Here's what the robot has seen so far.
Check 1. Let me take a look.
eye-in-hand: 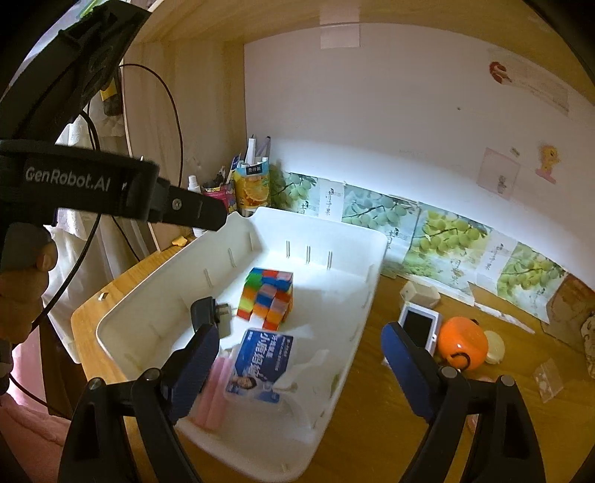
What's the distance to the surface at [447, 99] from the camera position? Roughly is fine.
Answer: Looks like 240 mm.
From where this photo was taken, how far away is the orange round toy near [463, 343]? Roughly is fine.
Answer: Roughly 201 mm from the viewpoint.
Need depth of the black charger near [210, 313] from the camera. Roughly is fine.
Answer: Maybe 271 mm.
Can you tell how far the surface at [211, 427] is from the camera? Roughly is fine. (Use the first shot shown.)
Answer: Maybe 166 mm.
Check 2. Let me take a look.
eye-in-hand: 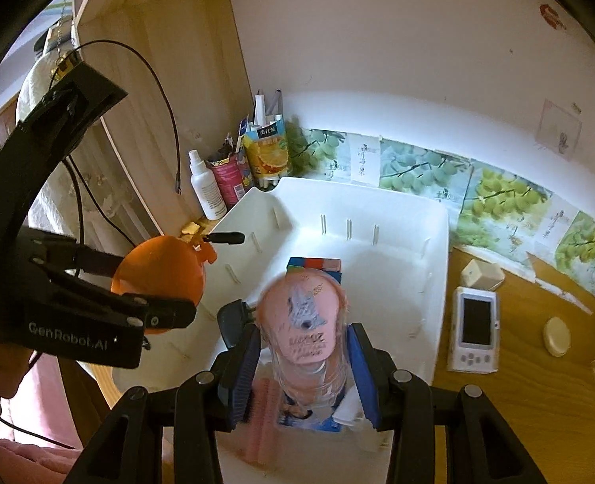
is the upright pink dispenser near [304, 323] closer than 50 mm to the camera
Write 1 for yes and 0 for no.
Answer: 0
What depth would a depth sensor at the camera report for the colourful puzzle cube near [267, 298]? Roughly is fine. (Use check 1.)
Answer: It's 255 mm away.
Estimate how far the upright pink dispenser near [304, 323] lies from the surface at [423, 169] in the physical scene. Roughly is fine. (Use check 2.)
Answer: That's roughly 353 mm.
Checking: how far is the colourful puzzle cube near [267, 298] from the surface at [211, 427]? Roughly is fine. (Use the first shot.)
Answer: 155 mm or so.
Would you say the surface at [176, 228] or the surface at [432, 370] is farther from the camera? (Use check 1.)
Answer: Farther: the surface at [176, 228]
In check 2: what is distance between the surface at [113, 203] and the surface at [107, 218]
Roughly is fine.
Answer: About 32 mm apart.
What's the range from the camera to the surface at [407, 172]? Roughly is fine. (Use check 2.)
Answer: Roughly 375 mm from the viewpoint.
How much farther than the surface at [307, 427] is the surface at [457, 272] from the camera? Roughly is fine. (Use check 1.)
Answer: Just about 183 mm.
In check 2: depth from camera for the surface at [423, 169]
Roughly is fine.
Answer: 352 mm.
